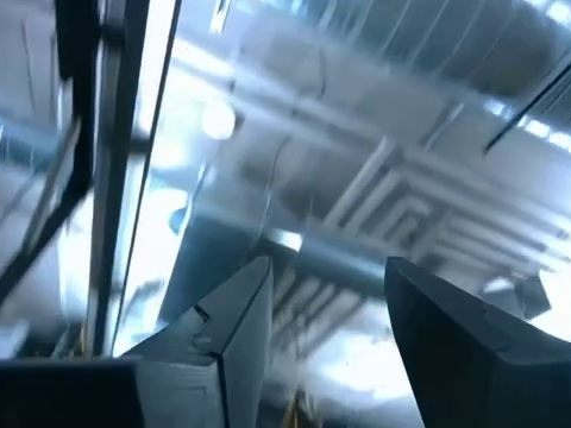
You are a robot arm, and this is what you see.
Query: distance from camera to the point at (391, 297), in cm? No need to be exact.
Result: I'd say 10 centimetres.
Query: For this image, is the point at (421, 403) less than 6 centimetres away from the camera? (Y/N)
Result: N
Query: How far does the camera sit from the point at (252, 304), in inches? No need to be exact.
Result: Around 3 inches.
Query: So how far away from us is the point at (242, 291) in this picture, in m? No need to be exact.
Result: That's 0.08 metres.
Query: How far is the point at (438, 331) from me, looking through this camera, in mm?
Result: About 75 millimetres from the camera.
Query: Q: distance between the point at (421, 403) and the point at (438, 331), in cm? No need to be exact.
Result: Approximately 2 centimetres.
